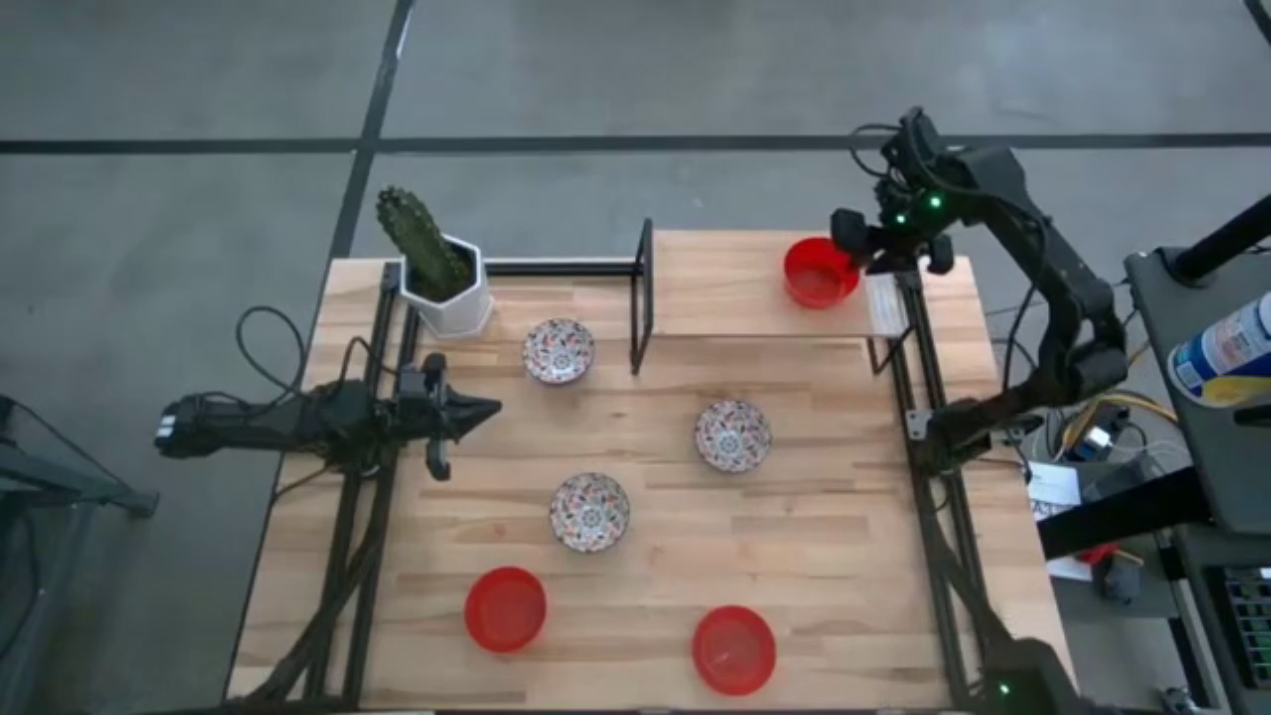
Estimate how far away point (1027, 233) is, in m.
0.671
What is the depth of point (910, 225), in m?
0.812
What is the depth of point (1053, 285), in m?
0.660
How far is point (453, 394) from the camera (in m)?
0.879
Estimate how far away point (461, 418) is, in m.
0.865
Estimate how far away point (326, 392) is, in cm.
78.2
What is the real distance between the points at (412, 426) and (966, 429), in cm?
76.1
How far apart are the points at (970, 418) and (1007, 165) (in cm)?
34.7
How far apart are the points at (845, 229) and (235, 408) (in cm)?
85.6
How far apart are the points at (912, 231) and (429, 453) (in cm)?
68.2
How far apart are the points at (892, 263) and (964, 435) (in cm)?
26.3
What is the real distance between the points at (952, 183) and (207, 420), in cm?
98.4
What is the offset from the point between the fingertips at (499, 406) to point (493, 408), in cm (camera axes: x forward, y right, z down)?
-1.0, -0.6, 0.2
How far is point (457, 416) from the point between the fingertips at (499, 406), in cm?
6.1
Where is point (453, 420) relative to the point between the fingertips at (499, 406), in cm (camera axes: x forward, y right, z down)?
-4.2, -5.3, 1.6
